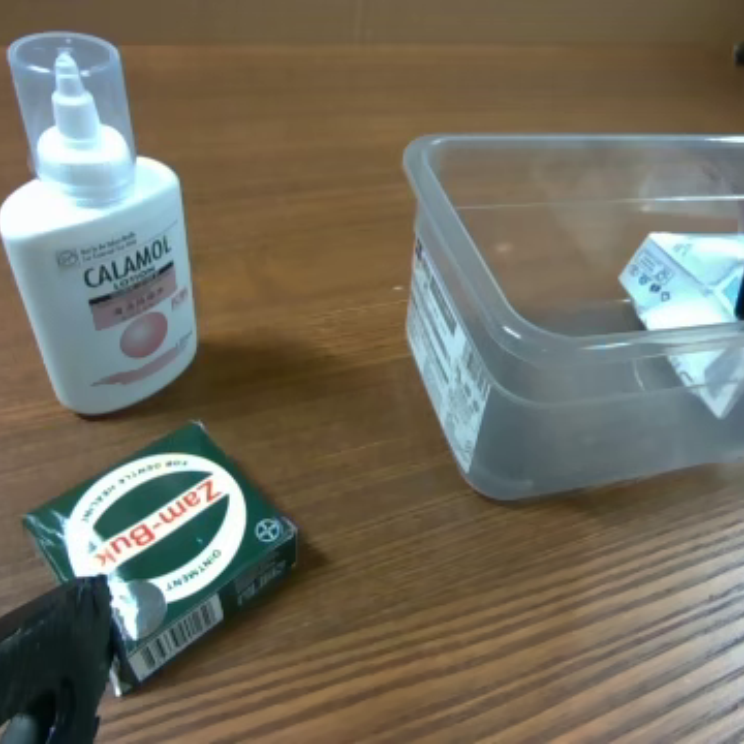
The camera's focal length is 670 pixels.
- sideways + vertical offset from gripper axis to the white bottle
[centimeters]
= 11.3 to the left / 1.7 up
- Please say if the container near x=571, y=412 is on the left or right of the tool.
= right
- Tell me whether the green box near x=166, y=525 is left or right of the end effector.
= left
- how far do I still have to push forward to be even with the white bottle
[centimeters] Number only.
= 14.4
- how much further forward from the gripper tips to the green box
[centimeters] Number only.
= 10.1
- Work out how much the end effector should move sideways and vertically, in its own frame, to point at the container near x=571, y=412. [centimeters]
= 4.4 to the right / 4.1 down
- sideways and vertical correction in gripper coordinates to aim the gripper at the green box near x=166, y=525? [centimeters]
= 8.9 to the left / 6.6 down
